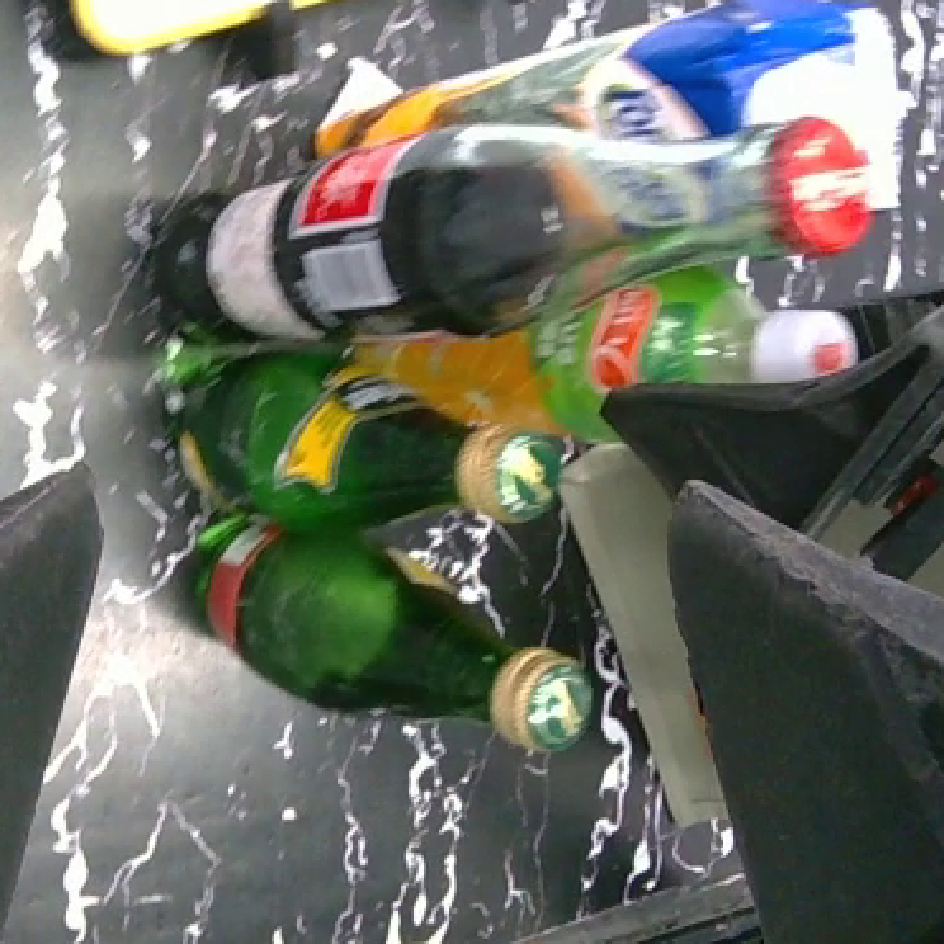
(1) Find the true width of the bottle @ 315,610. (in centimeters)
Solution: 4.7 centimeters
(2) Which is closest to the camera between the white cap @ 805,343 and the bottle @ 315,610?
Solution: the white cap
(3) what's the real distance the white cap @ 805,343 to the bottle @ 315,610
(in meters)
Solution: 0.183 meters
